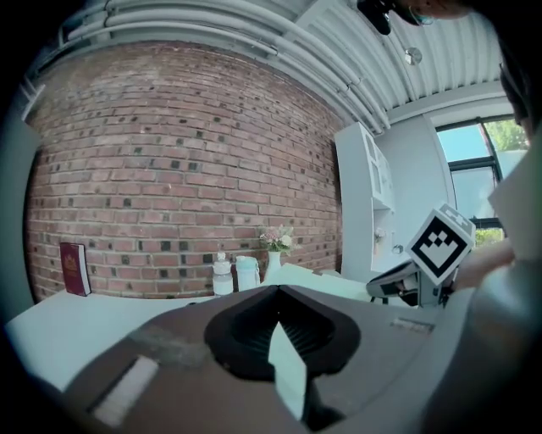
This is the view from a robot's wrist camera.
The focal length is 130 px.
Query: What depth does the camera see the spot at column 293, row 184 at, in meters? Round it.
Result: Roughly 0.78 m.
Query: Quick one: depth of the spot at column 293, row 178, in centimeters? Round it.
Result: Roughly 78 cm.
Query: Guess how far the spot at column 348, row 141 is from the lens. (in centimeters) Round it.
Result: Roughly 87 cm.
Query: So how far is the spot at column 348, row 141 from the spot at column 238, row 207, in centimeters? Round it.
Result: Roughly 101 cm.
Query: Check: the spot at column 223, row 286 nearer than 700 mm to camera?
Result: Yes.
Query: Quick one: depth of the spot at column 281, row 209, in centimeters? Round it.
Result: Roughly 72 cm.
